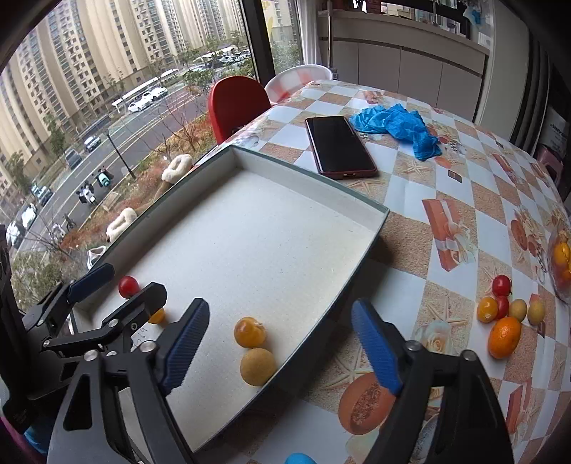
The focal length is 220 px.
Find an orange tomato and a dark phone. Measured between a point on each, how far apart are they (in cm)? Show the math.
Orange tomato: at (249, 332), depth ≈ 14.4 cm
Dark phone: at (339, 145), depth ≈ 27.5 cm
Gap across the image ≈ 22.3 cm
Depth gap = 27.5 - 14.4 = 13.1 cm
Straight-line distance = sqrt(gap across the image^2 + depth gap^2) = sqrt(22.3^2 + 13.1^2) = 25.9 cm
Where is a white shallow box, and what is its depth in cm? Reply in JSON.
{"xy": [249, 221], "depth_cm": 22.5}
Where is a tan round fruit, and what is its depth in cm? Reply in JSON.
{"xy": [258, 366], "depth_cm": 12.8}
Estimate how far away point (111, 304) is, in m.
0.187
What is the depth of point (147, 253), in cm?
21.9
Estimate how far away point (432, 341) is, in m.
0.135
